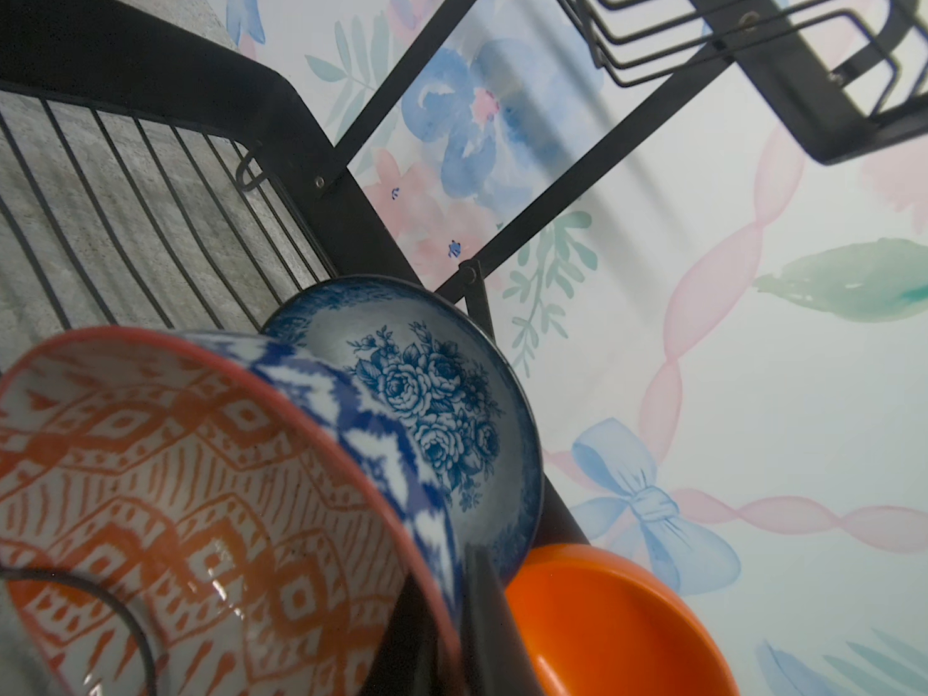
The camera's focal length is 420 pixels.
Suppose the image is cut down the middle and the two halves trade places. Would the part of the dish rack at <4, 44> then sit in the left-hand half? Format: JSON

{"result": "no"}

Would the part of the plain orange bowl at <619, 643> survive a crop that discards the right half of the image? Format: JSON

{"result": "no"}

